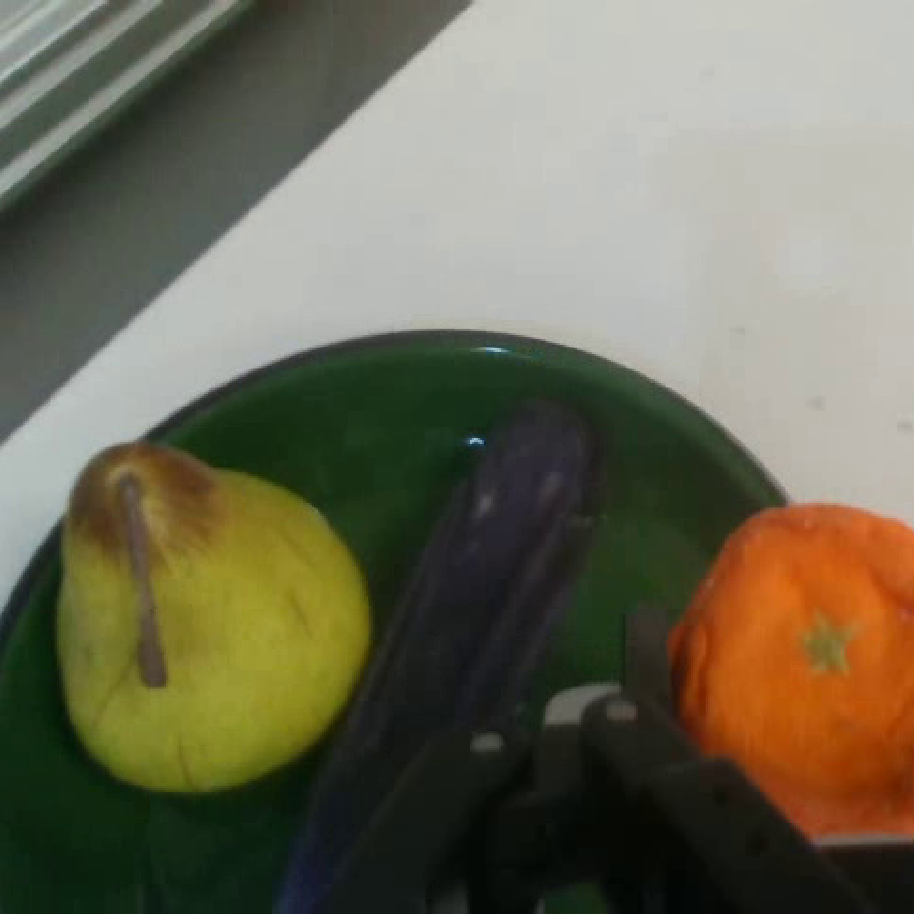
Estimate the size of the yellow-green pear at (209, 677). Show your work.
Real size ≈ 7.2 cm
Edge pixels: (202, 791), (224, 471)
Size in pixels = √((224 − 202)² + (791 − 471)²) = 321 px
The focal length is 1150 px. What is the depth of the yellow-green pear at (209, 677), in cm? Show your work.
Depth = focal length × real size ÷ size in pixels = 1150 × 7.2 ÷ 321 = 25.8 cm
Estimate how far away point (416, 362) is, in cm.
32.8
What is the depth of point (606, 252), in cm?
38.5
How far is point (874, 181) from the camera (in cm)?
41.0
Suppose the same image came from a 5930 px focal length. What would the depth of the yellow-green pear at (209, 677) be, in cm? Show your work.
Depth = focal length × real size ÷ size in pixels = 5930 × 7.2 ÷ 321 = 133.0 cm
